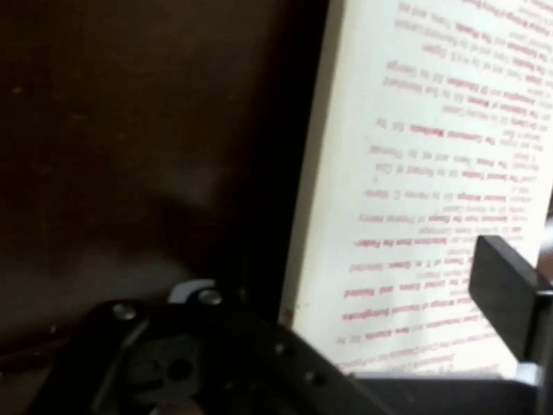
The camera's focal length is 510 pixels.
camera range to the spot at (231, 46):
13.6cm
proximity winner the spot at (493, 340) vs the spot at (410, 65):
the spot at (410, 65)
depth difference (the spot at (426, 79) farther than the spot at (165, 14)):
3.0cm
dist the spot at (202, 131) to the spot at (231, 46):
2.4cm
depth reading for the spot at (181, 11):
12.5cm
the spot at (202, 131) depth (from camera):
14.2cm
